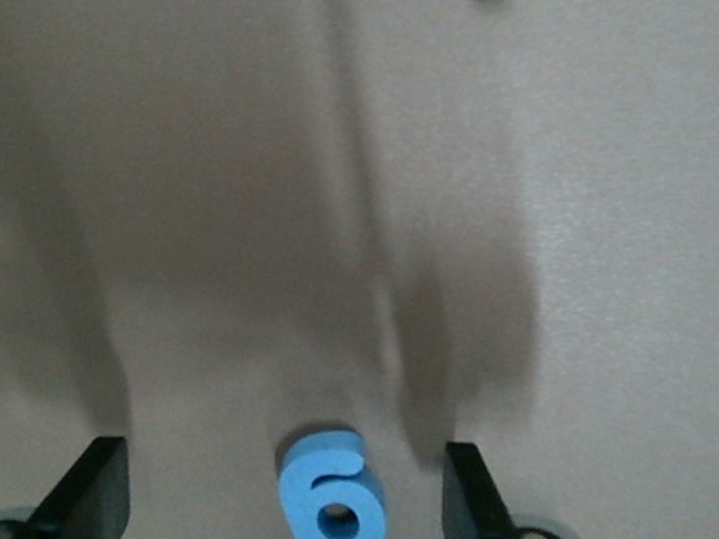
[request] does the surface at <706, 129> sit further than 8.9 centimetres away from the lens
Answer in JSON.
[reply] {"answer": true}
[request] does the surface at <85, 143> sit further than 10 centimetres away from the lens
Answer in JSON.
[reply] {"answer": true}
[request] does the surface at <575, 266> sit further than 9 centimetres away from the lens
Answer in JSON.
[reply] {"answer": true}
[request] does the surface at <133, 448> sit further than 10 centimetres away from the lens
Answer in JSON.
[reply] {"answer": true}
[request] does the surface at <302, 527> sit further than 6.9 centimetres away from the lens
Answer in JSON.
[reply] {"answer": true}
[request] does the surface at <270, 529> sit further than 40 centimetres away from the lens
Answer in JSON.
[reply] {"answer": false}
